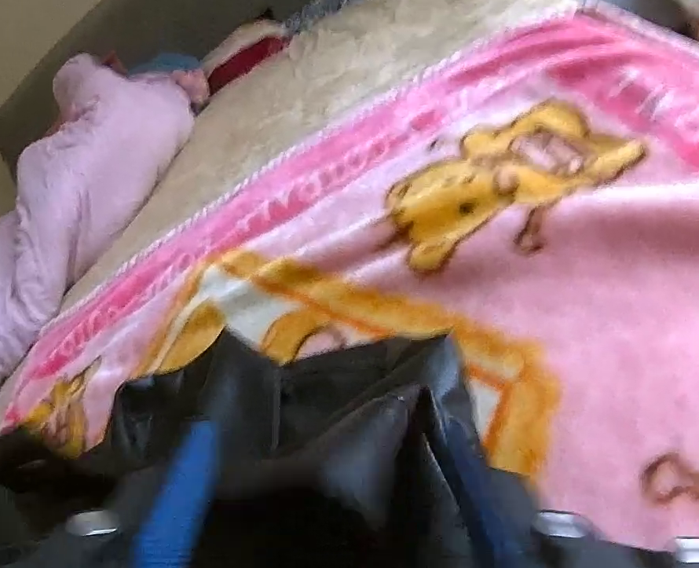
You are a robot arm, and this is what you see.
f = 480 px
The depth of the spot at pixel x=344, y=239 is 40.2 cm.
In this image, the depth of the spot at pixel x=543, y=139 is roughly 37.8 cm.
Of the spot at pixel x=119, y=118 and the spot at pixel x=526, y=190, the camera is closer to the spot at pixel x=526, y=190.
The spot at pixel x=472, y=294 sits 29.7 cm from the camera.
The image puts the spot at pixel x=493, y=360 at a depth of 25.7 cm.
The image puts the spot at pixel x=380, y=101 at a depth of 62.0 cm.
